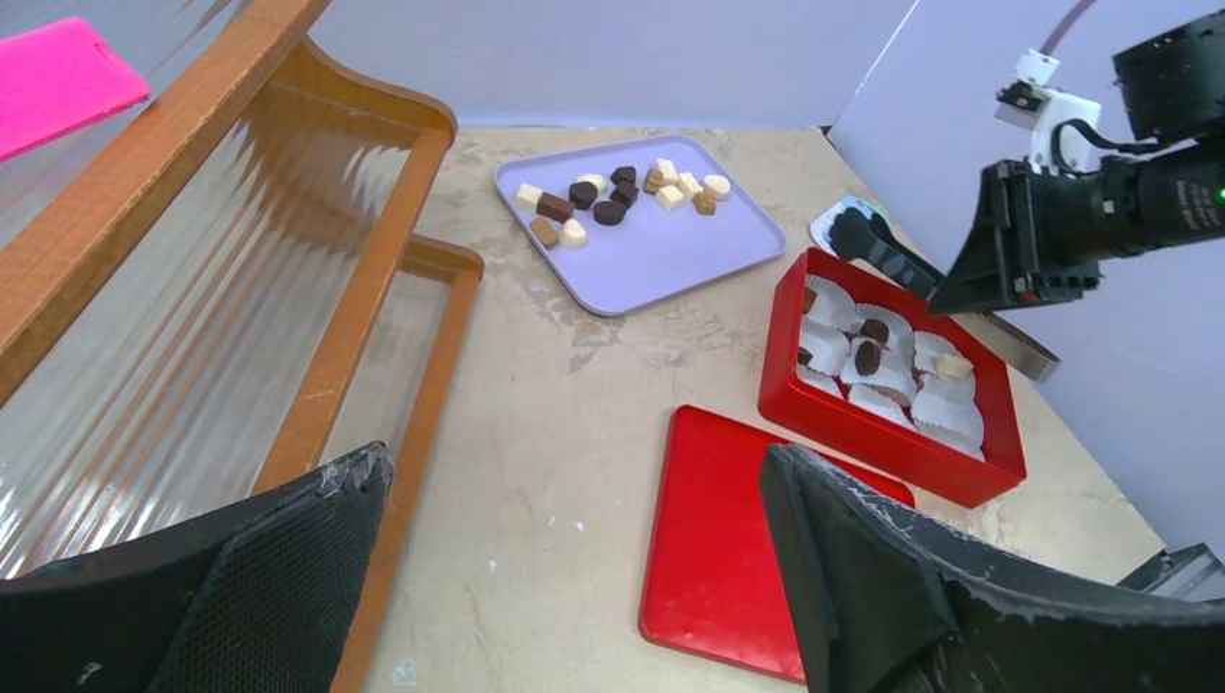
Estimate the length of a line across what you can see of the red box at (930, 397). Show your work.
Actual size ~ 26.7 cm
Endpoints: (771, 324), (1019, 438)
Size in the image = sqrt((1019 - 771)**2 + (438 - 324)**2) = 273 px
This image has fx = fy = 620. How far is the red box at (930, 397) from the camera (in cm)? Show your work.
Depth = focal length * actual size / size in the image = 620 * 26.7 / 273 = 60.6 cm
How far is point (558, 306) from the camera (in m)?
0.588
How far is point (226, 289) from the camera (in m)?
0.476
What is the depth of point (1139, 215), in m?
0.367
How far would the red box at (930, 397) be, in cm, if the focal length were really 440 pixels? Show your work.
Depth = focal length * actual size / size in the image = 440 * 26.7 / 273 = 43.0 cm
